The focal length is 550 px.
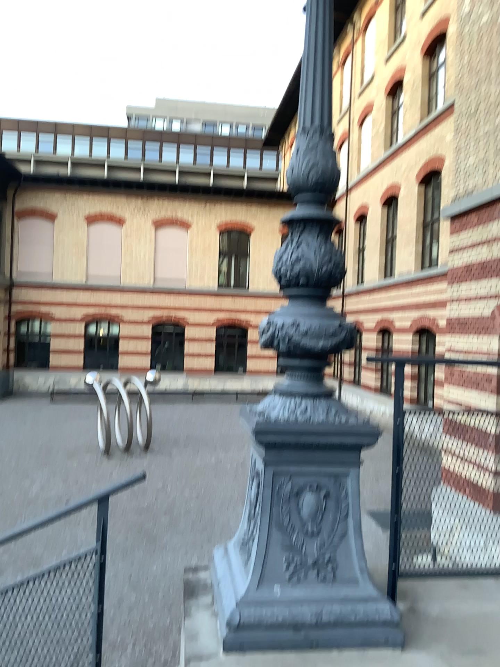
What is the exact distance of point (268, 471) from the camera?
6.70ft

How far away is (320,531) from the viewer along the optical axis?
1999 millimetres

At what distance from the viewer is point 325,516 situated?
2008 millimetres

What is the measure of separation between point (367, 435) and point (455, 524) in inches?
25.4

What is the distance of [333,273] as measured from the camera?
2.11 m

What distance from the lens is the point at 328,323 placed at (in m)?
2.02

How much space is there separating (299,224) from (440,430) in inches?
40.0

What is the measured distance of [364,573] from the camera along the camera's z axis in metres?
2.27

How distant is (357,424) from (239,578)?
695mm

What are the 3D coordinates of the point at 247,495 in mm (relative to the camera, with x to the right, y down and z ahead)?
(-6, 673, 2207)

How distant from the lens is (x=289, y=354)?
81.6 inches

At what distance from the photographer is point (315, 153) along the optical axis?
215cm

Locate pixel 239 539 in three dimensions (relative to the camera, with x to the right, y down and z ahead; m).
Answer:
(-0.04, 0.83, 2.16)

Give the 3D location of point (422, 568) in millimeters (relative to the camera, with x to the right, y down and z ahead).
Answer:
(713, 996, 2281)

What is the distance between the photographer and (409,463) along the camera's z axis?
2.25 metres

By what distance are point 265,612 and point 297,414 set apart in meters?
0.67
